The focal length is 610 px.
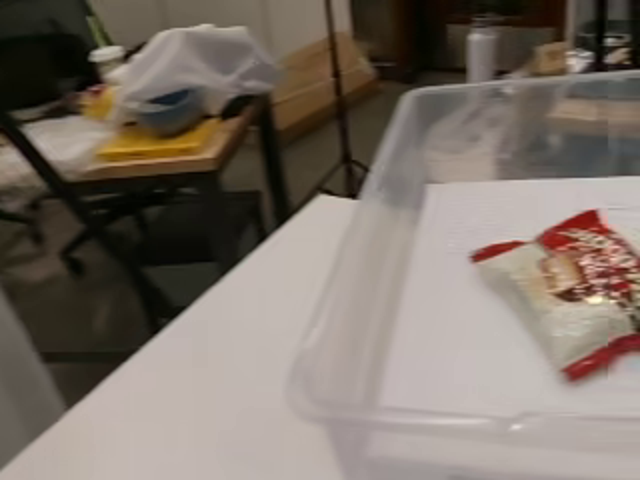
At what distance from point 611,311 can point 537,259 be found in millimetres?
62

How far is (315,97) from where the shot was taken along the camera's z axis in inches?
136.55

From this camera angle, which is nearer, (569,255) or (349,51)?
(569,255)

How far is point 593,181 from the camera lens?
0.484 metres

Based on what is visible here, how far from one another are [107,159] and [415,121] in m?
1.014

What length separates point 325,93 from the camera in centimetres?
351.4

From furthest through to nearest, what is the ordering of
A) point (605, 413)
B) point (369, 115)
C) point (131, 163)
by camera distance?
point (369, 115), point (131, 163), point (605, 413)

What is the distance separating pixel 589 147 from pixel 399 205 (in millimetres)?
172

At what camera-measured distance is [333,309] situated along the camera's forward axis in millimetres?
333

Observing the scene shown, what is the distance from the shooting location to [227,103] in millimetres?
1486

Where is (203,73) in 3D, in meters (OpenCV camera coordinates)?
(-0.281, -0.392, 1.429)

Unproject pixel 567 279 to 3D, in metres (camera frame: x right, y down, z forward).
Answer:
(0.144, 0.023, 0.360)

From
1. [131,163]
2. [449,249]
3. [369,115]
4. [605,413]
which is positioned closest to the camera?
[605,413]

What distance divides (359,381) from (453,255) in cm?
13.8

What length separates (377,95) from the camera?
12.369ft

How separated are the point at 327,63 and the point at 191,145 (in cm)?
245.0

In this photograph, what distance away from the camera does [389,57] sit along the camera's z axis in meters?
4.019

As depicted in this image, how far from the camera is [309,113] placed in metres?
3.407

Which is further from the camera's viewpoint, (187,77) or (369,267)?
(187,77)

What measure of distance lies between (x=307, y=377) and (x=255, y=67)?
1333 mm

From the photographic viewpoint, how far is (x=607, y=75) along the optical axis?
491 millimetres

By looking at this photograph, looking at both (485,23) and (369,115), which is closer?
(485,23)

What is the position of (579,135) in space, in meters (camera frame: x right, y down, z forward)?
(0.208, -0.086, 0.498)
